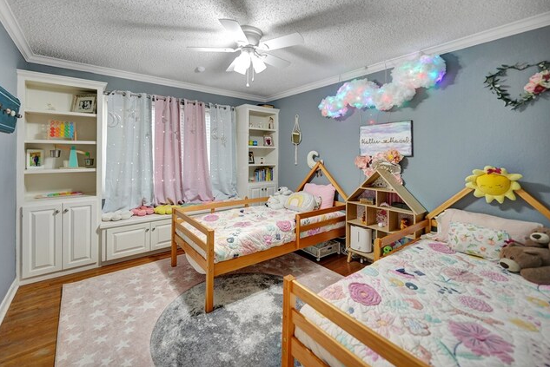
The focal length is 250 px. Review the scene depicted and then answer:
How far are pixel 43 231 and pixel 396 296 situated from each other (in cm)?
355

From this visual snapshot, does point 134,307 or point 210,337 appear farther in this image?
point 134,307

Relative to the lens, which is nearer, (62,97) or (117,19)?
(117,19)

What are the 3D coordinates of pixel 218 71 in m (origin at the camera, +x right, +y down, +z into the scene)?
(-0.78, -1.55, 3.41)

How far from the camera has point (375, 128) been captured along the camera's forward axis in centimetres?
323

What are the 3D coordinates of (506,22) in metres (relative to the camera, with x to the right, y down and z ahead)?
(2.03, -1.42, 2.16)

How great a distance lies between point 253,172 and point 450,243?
3.39m

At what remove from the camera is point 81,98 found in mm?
3081

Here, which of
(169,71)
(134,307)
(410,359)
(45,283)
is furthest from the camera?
(169,71)

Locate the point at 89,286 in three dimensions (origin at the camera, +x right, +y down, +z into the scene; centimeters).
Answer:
(-200, 111, 265)

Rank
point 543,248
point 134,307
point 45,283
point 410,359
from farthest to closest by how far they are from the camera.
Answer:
point 45,283 > point 134,307 > point 543,248 > point 410,359

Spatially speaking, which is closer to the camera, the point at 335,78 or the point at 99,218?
the point at 99,218

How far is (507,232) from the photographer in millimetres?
2093

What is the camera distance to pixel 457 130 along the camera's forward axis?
2596 mm

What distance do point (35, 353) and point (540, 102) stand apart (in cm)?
446

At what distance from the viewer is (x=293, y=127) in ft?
14.7

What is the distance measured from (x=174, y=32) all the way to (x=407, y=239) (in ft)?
11.1

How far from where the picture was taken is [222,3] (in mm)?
1913

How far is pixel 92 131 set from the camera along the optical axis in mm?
3301

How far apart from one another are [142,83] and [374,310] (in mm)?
4024

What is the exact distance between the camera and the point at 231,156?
449 cm

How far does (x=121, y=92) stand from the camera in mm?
3407

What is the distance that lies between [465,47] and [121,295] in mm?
4301
